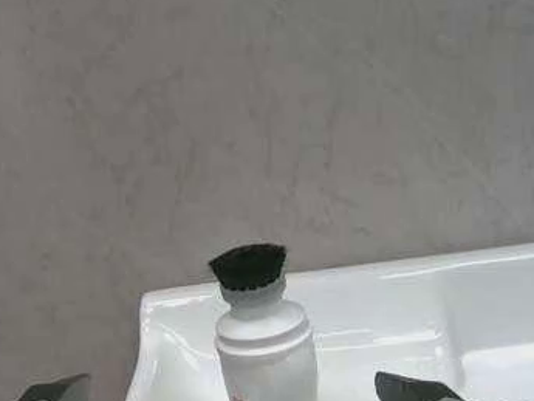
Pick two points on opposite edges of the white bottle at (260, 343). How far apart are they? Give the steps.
Actual span: about 3.7 cm
Edge pixels: (217, 349), (311, 336)
Span in the image = sqrt((311 - 217)^2 + (349 - 336)^2) = 95 px
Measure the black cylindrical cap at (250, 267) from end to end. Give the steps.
Actual span: about 2.9 cm
Edge pixels: (215, 276), (286, 258)
Span in the image = sqrt((286 - 215)^2 + (276 - 258)^2) = 73 px
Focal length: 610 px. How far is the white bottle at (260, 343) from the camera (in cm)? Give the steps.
Depth = focal length * actual span / span in the image = 610 * 3.7 / 95 = 23.8 cm
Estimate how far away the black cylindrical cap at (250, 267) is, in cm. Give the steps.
Depth = focal length * actual span / span in the image = 610 * 2.9 / 73 = 24.2 cm
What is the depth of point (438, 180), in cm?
43.4
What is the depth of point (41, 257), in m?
0.465
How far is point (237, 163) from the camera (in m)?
0.438
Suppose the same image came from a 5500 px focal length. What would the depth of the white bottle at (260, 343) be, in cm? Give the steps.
Depth = focal length * actual span / span in the image = 5500 * 3.7 / 95 = 214.2 cm
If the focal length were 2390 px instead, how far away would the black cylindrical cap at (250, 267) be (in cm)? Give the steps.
Depth = focal length * actual span / span in the image = 2390 * 2.9 / 73 = 94.9 cm
